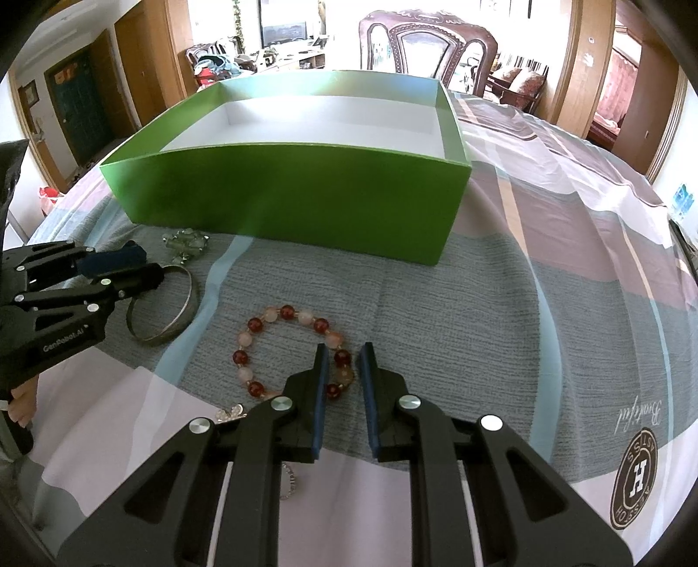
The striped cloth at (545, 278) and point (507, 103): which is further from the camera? That's point (507, 103).
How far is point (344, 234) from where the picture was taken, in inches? Looks like 6.1in.
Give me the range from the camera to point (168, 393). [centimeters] 11.4cm from the camera.
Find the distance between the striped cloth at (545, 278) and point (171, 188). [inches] About 10.5in apart.
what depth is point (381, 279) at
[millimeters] 155mm, roughly.
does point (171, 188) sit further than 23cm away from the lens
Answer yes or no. No
